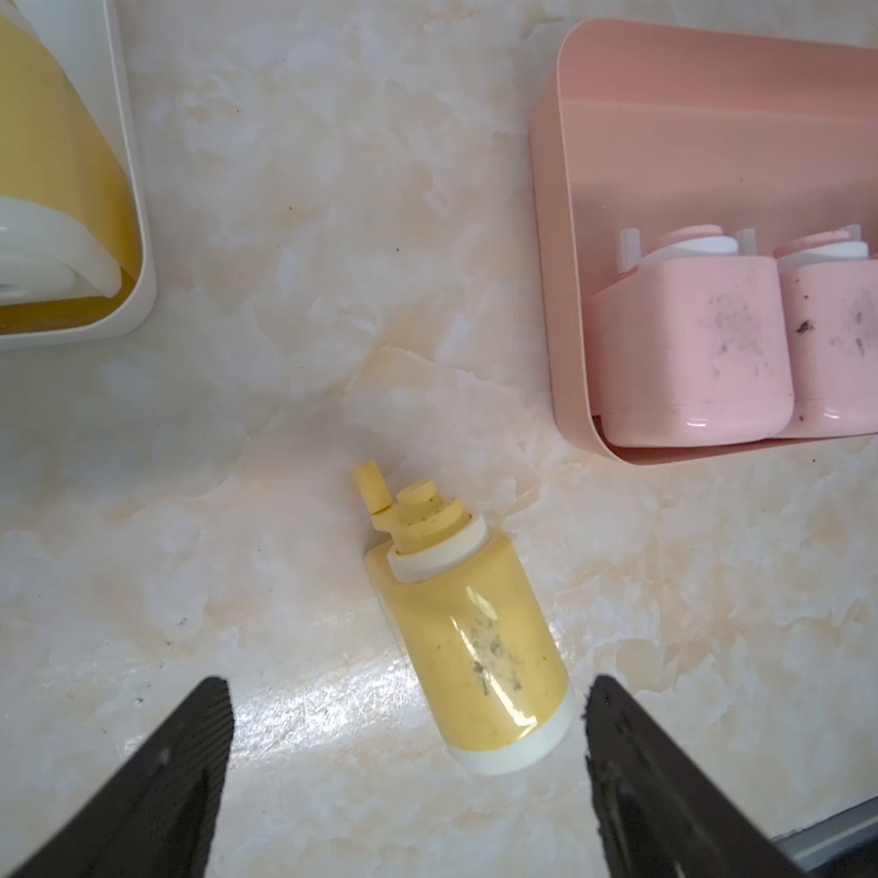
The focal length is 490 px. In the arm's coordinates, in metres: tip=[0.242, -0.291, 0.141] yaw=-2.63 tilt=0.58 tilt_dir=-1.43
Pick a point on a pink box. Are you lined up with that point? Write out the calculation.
Pink box: pixel (704, 115)
Going straight down, the gripper lands at: (344, 568)
Gap right in the picture ≈ 0.195 m
Gap up in the picture ≈ 0.223 m
Picture right, in the arm's axes = (cos(yaw), sin(yaw)) = (cos(-2.63), sin(-2.63)) = (-0.872, -0.490)
Picture up, in the arm's axes = (-sin(yaw), cos(yaw)) = (0.490, -0.872)
Move = gap right × picture right + gap up × picture up = 0.195 × (-0.872, -0.490) + 0.223 × (0.490, -0.872) = (-0.061, -0.290) m
Goal = tip + move = (0.242, -0.291) + (-0.061, -0.290) = (0.181, -0.581) m
Distance to move = √((-0.061)² + (-0.290)²) = 0.296 m
Lined up (within 0.02 m)? 0.296 ≥ 0.02, so no
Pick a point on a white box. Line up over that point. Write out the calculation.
White box: pixel (136, 227)
Going straight down, the gripper lands at: (344, 568)
Gap right in the picture ≈ -0.080 m
Gap up in the picture ≈ 0.125 m
Picture right, in the arm's axes = (cos(yaw), sin(yaw)) = (cos(-2.63), sin(-2.63)) = (-0.872, -0.490)
Picture up, in the arm's axes = (-sin(yaw), cos(yaw)) = (0.490, -0.872)
Move = gap right × picture right + gap up × picture up = -0.080 × (-0.872, -0.490) + 0.125 × (0.490, -0.872) = (0.131, -0.070) m
Goal = tip + move = (0.242, -0.291) + (0.131, -0.070) = (0.373, -0.361) m
Distance to move = √(0.131² + (-0.070)²) = 0.149 m
Lined up before the move (within 0.02 m)? 0.149 ≥ 0.02, so no
